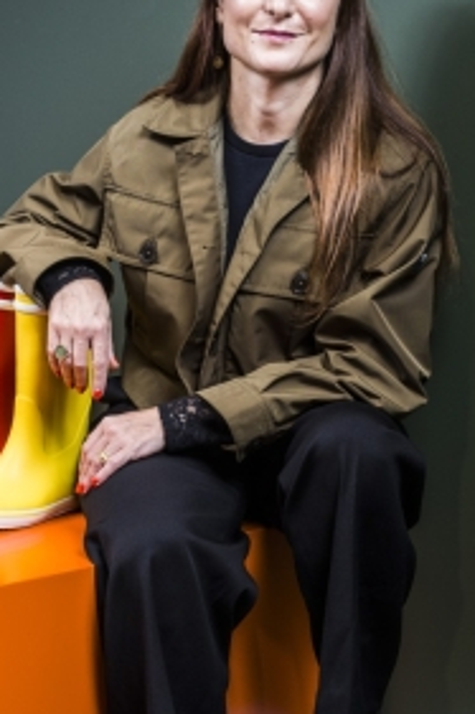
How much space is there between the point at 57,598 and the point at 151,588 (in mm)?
129

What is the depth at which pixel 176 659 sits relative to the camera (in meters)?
2.11

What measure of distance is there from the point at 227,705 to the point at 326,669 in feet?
0.90

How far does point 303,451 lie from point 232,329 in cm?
34

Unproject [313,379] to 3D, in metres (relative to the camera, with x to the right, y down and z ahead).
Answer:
(0.10, 0.03, 2.31)

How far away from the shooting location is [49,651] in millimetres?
2128

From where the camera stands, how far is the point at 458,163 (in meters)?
2.67

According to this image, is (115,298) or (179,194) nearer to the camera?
(179,194)

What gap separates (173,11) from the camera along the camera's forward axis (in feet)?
10.1

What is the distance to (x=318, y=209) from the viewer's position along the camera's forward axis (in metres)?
2.40

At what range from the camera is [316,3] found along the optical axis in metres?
2.44

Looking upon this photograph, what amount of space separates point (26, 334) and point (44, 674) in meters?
0.51

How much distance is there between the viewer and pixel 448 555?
272 cm

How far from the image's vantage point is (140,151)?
99.9 inches

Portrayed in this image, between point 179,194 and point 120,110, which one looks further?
point 120,110

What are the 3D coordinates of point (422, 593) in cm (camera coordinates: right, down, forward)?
(30, 39, 276)

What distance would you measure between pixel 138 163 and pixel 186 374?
323 millimetres

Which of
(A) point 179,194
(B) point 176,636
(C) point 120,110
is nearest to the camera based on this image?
(B) point 176,636

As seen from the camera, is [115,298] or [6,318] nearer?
[6,318]

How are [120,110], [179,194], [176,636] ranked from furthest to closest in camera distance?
[120,110]
[179,194]
[176,636]

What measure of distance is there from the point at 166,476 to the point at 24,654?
0.32 metres

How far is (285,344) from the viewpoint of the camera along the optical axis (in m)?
2.47

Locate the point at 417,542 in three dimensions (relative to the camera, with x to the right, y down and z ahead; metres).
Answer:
(0.30, 0.30, 2.77)
